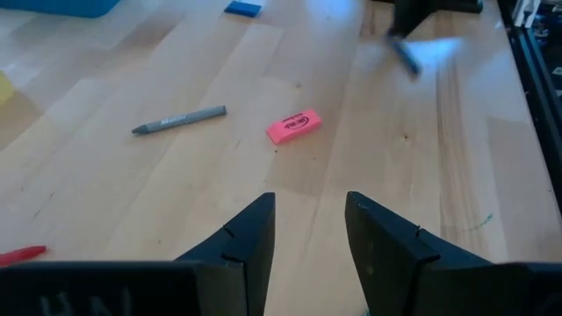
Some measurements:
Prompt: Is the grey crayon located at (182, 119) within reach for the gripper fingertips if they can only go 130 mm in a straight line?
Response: no

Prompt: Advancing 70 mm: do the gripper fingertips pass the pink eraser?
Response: no

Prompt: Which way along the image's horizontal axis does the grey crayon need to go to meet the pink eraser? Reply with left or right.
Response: right

